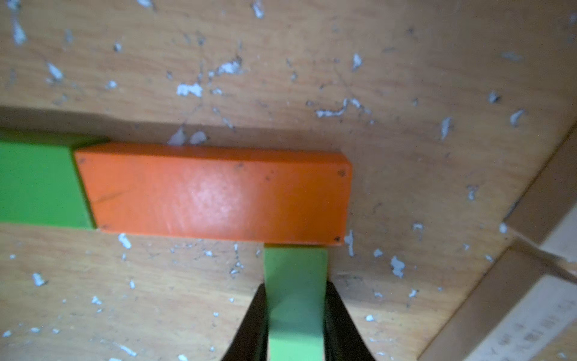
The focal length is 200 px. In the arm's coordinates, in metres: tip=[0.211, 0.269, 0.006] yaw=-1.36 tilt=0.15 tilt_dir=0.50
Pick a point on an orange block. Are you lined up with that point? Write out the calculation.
Orange block: at (218, 193)
Where the gripper would land: (293, 294)
Error right in the picture ≈ -0.025 m
Error up in the picture ≈ 0.052 m
Picture right, in the arm's axes = (cos(yaw), sin(yaw)) = (cos(-1.36), sin(-1.36)) = (0.209, -0.978)
Picture up, in the arm's axes = (-sin(yaw), cos(yaw)) = (0.978, 0.209)
Move = error right × picture right + error up × picture up = -0.025 × (0.209, -0.978) + 0.052 × (0.978, 0.209) = (0.046, 0.035) m
New position = tip + move = (0.211, 0.269) + (0.046, 0.035) = (0.257, 0.304) m
Length of the move = √(0.046² + 0.035²) = 0.058 m
Lined up (within 0.02 m)? 0.058 ≥ 0.02, so no
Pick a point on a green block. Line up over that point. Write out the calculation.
Green block: at (295, 268)
Where the gripper would land: (293, 294)
Error right in the picture ≈ 0.001 m
Error up in the picture ≈ 0.022 m
Picture right, in the arm's axes = (cos(yaw), sin(yaw)) = (cos(-1.36), sin(-1.36)) = (0.209, -0.978)
Picture up, in the arm's axes = (-sin(yaw), cos(yaw)) = (0.978, 0.209)
Move = error right × picture right + error up × picture up = 0.001 × (0.209, -0.978) + 0.022 × (0.978, 0.209) = (0.022, 0.004) m
New position = tip + move = (0.211, 0.269) + (0.022, 0.004) = (0.233, 0.273) m
Length of the move = √(0.022² + 0.004²) = 0.022 m
Lined up before moving (within 0.02 m)? 0.022 ≥ 0.02, so no
